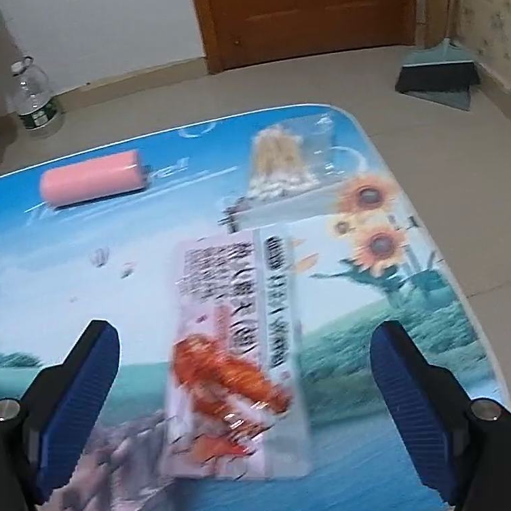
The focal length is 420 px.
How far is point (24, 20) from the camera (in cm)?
132.0
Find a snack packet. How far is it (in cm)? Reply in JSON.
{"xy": [237, 414], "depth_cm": 18.8}
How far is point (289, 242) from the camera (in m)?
0.277
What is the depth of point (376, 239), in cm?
26.8
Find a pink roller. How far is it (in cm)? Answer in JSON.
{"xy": [108, 175], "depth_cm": 32.3}
